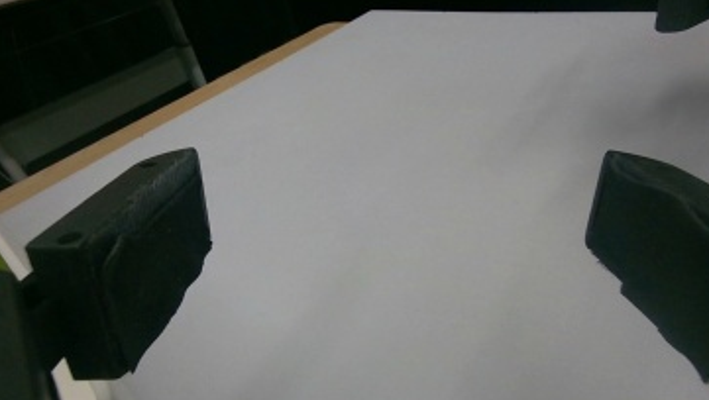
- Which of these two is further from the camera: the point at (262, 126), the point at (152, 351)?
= point at (262, 126)
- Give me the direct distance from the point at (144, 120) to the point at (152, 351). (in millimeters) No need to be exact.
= 384
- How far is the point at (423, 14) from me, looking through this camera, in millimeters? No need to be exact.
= 584
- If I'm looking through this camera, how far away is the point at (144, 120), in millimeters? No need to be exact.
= 526
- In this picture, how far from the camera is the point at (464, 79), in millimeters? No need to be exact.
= 400
